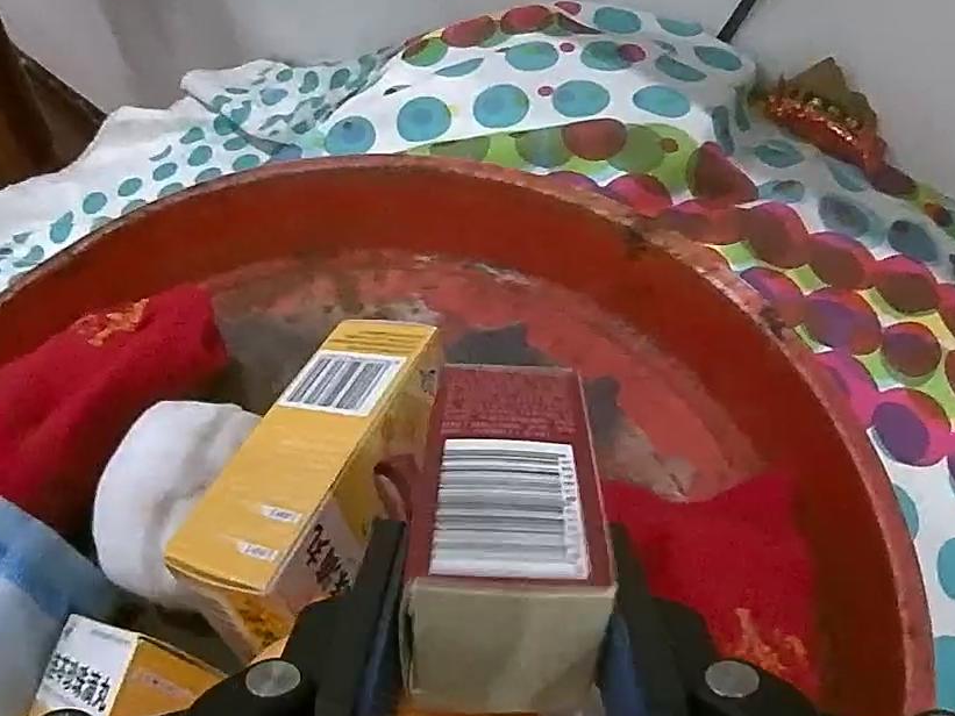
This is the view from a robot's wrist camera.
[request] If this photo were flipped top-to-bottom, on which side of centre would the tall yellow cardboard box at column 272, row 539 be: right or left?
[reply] left
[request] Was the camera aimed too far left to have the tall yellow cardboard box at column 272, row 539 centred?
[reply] no
